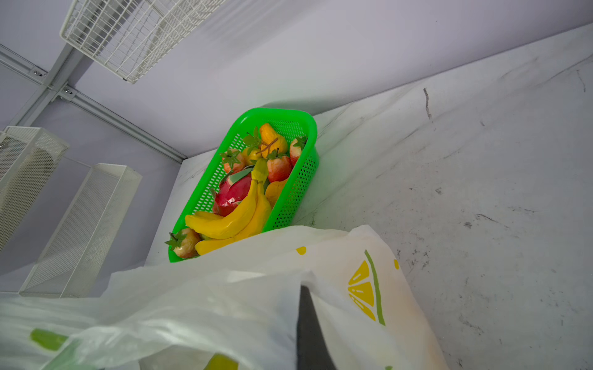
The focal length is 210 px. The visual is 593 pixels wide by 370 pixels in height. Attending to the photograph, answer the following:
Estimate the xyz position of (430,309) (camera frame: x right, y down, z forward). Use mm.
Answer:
(176, 157, 265)

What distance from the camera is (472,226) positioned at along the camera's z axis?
10.88 inches

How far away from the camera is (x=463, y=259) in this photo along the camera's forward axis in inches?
10.53

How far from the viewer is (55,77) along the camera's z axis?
53.8 centimetres

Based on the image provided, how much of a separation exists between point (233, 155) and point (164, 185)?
500 mm

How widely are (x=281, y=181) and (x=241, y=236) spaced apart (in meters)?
0.134

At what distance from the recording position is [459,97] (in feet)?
1.157

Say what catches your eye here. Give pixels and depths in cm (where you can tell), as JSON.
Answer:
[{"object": "bright green mesh basket", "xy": [301, 179]}, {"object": "dragon fruit", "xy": [232, 193], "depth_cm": 43.1}]

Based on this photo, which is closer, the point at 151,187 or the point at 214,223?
the point at 214,223

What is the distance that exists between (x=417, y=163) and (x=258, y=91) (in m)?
0.384

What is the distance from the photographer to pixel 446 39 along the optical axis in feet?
1.177

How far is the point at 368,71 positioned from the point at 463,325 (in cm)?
41.6

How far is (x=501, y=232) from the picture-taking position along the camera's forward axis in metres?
0.259

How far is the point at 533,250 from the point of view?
0.238 meters

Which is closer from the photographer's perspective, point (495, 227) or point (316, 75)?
point (495, 227)

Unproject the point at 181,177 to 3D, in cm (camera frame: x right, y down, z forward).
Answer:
(-42.4, -0.6, 79.0)

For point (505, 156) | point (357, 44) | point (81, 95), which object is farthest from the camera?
point (81, 95)

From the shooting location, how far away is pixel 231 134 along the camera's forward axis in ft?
1.706
